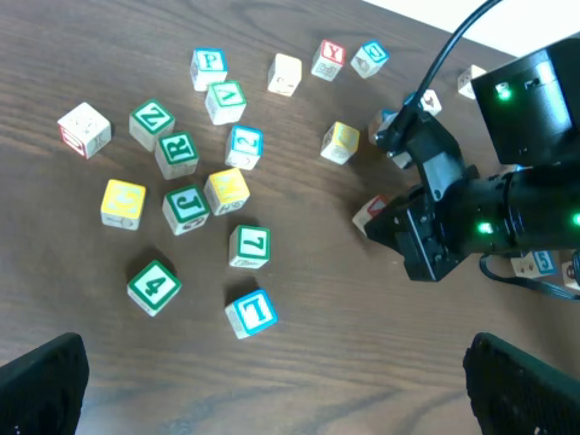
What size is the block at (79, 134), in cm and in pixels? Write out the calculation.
Actual span ≈ 3.8 cm
Edge pixels: (69, 145), (99, 115)
Span in pixels = sqrt((99 - 69)^2 + (145 - 115)^2) = 42 px
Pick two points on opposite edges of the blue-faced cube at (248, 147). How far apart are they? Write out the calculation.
Actual span ≈ 3.5 cm
Edge pixels: (226, 143), (262, 151)
Span in pixels = sqrt((262 - 226)^2 + (151 - 143)^2) = 37 px
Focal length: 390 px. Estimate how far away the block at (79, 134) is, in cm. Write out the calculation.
Depth = focal length * actual span / span in pixels = 390 * 3.8 / 42 = 35.3 cm
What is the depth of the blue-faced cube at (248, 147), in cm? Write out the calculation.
Depth = focal length * actual span / span in pixels = 390 * 3.5 / 37 = 36.9 cm
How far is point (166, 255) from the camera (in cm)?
34.9
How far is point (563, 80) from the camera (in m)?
0.21
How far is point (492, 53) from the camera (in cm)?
64.2
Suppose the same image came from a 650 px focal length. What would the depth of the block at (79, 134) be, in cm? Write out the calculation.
Depth = focal length * actual span / span in pixels = 650 * 3.8 / 42 = 58.8 cm
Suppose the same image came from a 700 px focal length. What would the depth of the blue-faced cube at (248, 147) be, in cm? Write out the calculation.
Depth = focal length * actual span / span in pixels = 700 * 3.5 / 37 = 66.2 cm
